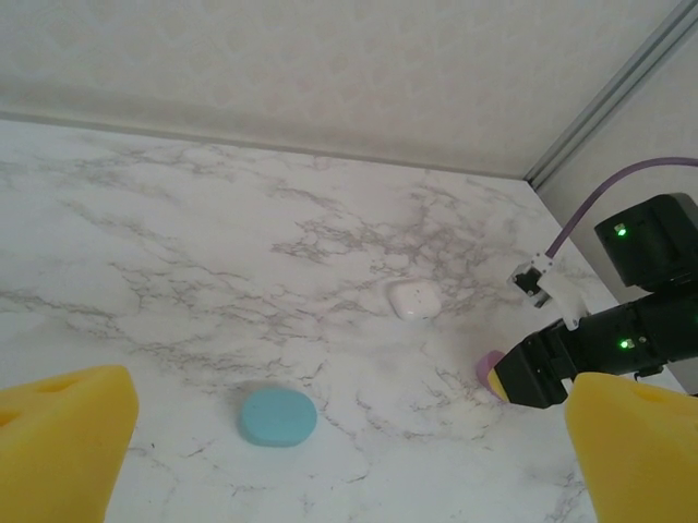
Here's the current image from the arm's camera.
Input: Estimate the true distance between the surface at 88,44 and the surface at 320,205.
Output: 293 mm
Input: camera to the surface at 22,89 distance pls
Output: 442 mm
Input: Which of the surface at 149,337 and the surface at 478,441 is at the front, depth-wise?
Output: the surface at 149,337
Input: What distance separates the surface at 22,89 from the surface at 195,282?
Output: 284 mm
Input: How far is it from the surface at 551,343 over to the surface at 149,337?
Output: 345 mm
